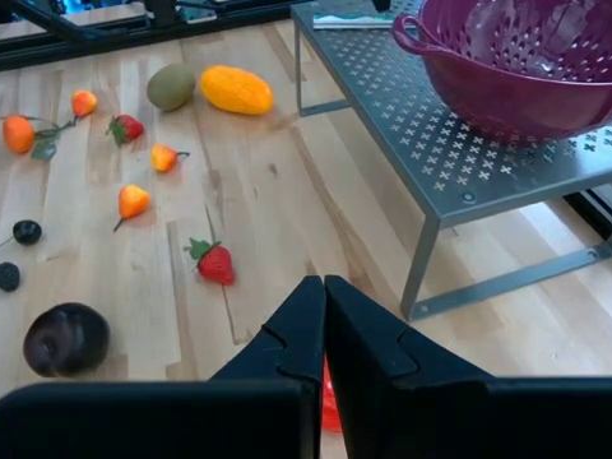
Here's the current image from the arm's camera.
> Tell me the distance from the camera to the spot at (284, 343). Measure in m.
Approx. 0.069 meters
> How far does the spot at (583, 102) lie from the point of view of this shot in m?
Approx. 0.215 meters
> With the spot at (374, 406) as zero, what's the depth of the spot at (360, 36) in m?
Approx. 0.326 meters
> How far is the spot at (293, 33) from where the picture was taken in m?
Approx. 0.687 meters
